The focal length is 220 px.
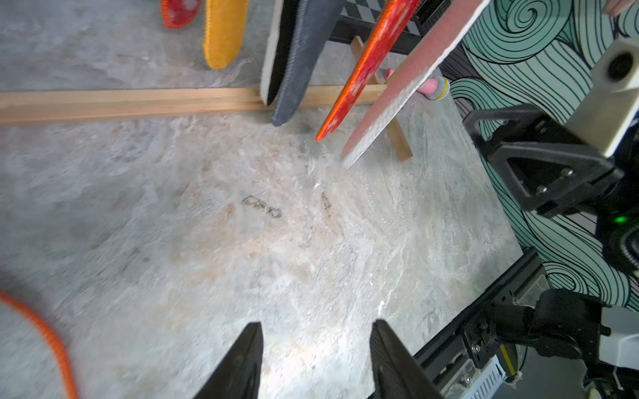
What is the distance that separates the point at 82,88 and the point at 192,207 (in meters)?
0.174

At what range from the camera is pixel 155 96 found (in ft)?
0.830

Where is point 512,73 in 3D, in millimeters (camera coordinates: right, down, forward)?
(514, -319, 583)

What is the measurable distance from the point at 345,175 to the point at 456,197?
0.306 meters

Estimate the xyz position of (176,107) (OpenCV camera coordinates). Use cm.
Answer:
(-16.9, -11.0, 27.4)

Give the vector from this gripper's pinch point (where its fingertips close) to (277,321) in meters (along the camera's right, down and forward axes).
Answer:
(-0.047, 0.086, 0.180)

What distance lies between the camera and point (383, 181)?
426mm

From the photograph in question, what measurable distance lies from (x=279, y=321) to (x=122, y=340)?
0.505 ft

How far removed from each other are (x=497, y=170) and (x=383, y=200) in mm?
201

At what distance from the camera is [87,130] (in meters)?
0.245

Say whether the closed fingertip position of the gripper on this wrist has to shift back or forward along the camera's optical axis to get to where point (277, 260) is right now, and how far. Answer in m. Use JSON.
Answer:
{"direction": "forward", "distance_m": 0.201}

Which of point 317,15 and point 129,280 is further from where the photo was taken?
point 129,280

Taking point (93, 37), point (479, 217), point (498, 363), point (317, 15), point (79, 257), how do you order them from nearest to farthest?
point (317, 15), point (79, 257), point (93, 37), point (498, 363), point (479, 217)

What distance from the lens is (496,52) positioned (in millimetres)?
600

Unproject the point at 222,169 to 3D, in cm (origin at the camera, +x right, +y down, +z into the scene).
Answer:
(-12.4, -4.2, 29.8)

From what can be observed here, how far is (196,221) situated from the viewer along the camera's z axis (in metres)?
0.267

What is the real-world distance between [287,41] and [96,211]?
250 millimetres

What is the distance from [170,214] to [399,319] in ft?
1.168

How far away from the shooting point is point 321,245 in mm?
332

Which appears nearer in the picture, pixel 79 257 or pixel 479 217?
pixel 79 257

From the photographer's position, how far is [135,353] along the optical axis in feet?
0.696

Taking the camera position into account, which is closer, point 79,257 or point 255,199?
point 79,257

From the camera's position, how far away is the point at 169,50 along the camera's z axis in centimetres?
31.1

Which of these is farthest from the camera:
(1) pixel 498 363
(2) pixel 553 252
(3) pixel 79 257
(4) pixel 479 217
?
(2) pixel 553 252

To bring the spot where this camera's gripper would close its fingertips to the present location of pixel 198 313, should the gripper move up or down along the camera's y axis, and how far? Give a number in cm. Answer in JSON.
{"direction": "down", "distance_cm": 6.1}

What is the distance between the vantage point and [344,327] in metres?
0.312

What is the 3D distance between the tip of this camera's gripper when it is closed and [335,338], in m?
0.241
